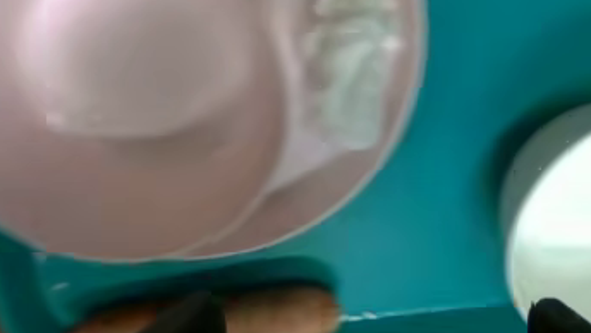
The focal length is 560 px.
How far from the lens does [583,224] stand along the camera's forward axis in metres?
0.261

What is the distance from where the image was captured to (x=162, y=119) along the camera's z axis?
0.785ft

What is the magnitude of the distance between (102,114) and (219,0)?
2.64 inches

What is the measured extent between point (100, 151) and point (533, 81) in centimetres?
18.8

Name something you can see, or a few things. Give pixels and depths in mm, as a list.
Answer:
- pink bowl (85,36): 226 mm
- small white wad (349,45): 210 mm

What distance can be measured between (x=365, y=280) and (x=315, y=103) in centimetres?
10.5

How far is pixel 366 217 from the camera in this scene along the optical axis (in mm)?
265

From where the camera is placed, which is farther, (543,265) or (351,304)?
(351,304)

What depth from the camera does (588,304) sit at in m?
0.252

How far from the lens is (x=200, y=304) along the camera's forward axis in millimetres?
90

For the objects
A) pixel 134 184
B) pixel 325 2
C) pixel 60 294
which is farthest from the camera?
pixel 60 294

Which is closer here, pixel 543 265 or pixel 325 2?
pixel 325 2

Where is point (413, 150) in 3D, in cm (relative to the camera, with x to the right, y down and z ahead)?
(5.4, -0.7, 25.1)

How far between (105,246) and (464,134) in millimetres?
155

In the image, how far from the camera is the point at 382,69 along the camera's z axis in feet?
0.704

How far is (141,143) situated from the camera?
242 mm

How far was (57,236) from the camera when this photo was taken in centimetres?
22.0

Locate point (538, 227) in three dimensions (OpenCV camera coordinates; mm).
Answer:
(117, 30, 259)
